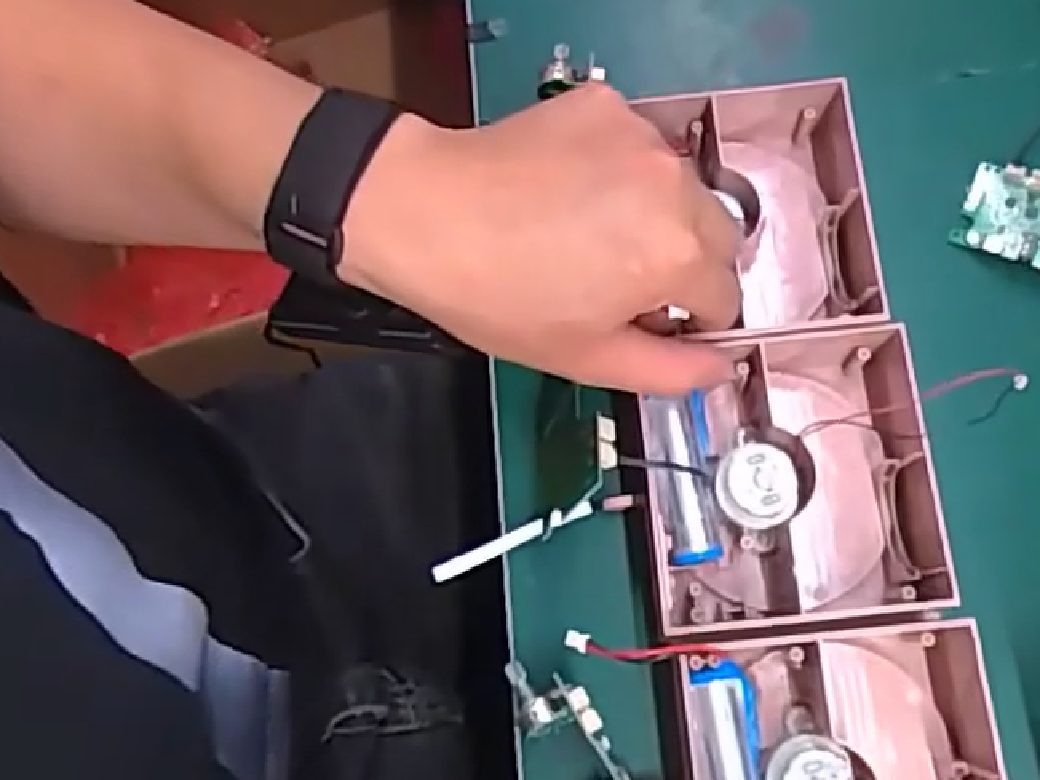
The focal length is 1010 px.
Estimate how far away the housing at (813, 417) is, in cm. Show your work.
Endpoints: (646, 500), (936, 466)
Physical span: about 10.7 cm
Apparent span = sqrt((936 - 646)^2 + (500 - 466)^2) = 292 px
Distance = focal length * physical span / apparent span = 1010 * 10.7 / 292 = 37.0 cm
